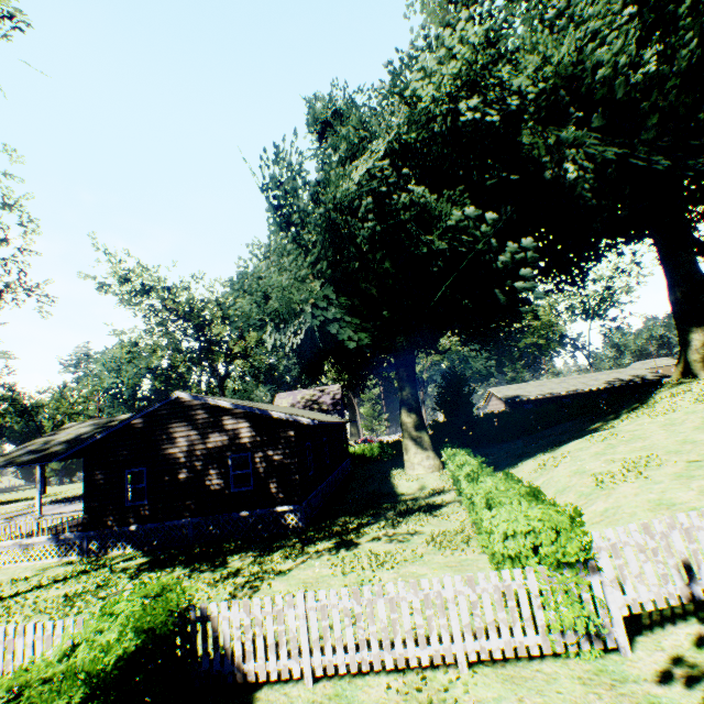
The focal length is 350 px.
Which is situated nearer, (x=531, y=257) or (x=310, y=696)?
(x=310, y=696)

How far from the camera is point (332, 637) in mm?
7062

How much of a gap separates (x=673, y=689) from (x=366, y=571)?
6.76 metres

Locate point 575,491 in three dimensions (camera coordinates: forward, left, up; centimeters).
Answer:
(1148, -730, -454)

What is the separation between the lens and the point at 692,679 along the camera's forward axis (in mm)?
4844

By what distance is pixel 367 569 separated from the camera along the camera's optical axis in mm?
10078

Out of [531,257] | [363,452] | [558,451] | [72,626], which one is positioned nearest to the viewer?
[72,626]

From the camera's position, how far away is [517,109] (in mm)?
18750

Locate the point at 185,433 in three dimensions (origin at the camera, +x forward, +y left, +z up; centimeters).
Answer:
(1644, 778, -383)

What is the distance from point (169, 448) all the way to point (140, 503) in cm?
269

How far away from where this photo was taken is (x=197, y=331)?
1668 inches

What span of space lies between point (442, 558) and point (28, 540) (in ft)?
61.1

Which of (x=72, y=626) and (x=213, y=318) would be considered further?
(x=213, y=318)

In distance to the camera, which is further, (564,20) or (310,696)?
(564,20)

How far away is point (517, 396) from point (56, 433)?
48178mm

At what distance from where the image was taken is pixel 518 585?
5754mm

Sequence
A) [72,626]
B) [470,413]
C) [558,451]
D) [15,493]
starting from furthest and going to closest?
[15,493]
[470,413]
[558,451]
[72,626]

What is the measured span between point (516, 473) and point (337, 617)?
50.3 ft

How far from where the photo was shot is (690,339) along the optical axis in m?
19.7

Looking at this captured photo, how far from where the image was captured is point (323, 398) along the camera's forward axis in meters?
57.7

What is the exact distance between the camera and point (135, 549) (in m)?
15.7

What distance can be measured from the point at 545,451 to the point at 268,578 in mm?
15777

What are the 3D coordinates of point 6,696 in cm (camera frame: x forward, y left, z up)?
(392, 386, -384)
